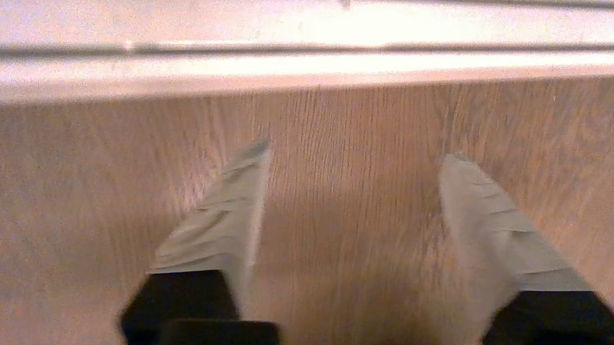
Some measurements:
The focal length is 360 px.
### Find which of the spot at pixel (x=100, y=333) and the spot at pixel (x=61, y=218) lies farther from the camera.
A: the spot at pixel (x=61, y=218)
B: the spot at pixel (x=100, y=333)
B

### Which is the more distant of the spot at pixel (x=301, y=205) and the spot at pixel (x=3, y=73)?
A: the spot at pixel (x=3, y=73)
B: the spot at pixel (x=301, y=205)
B

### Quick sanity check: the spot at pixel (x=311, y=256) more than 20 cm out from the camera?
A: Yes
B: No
A

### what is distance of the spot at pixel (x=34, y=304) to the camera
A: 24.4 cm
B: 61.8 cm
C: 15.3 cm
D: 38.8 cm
D

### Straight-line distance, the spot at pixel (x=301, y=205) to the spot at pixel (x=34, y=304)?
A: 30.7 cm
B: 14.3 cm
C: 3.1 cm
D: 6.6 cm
A

